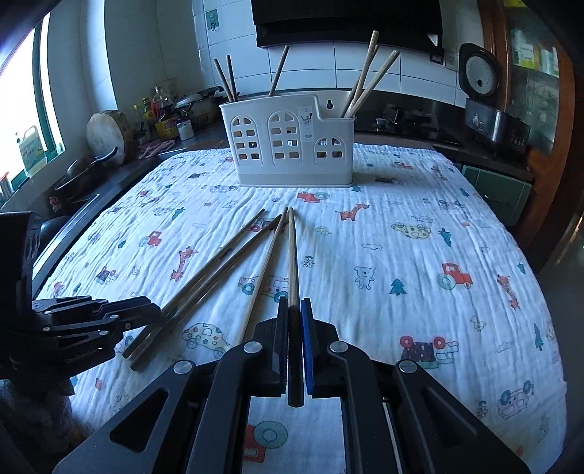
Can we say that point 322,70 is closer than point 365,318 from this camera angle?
No

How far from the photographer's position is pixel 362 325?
6.52 inches

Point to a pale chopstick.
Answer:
[292,255]

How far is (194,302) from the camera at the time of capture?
19.5 cm

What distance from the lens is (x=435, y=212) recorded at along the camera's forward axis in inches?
10.47

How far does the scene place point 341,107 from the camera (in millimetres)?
289

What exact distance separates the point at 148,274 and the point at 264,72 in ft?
3.776

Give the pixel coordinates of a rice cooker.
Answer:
(478, 77)

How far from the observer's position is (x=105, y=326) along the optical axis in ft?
0.380

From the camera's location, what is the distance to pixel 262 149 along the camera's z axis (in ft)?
1.014

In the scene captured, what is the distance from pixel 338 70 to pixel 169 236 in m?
1.098

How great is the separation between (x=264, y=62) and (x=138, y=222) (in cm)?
105.6

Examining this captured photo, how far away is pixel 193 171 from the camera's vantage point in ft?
1.517

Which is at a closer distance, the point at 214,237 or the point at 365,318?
the point at 365,318

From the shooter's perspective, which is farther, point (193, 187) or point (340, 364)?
point (193, 187)

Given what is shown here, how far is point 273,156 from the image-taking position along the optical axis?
0.314 meters

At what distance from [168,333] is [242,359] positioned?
5.73 inches

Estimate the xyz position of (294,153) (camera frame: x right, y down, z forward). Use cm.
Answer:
(0.4, -13.7, 30.6)

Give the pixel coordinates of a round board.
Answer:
(106, 135)

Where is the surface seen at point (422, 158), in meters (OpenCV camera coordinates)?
(0.297, -0.205, 0.418)
